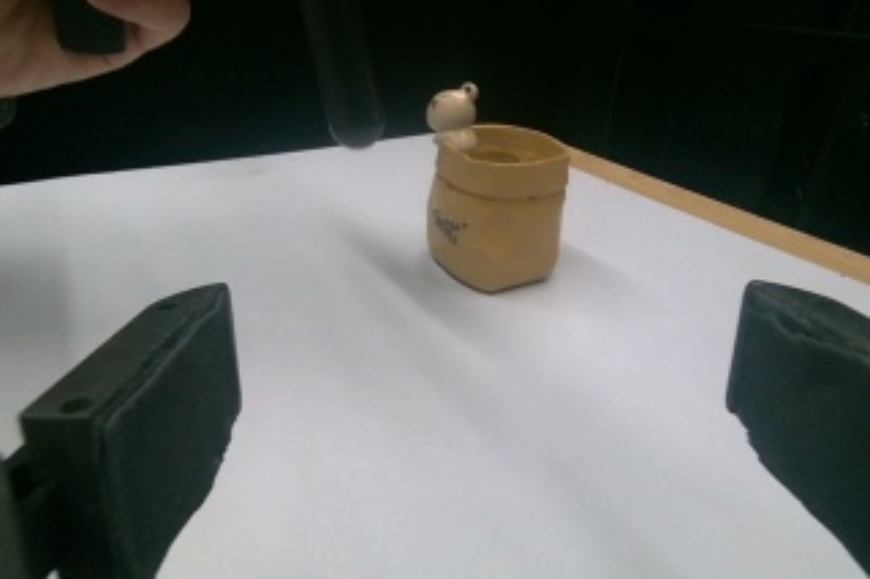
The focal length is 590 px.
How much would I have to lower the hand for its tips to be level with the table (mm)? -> 108 mm.
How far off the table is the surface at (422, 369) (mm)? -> 0 mm.
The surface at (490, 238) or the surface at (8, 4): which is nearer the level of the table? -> The surface at (490, 238).
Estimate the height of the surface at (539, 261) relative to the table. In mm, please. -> 19 mm.
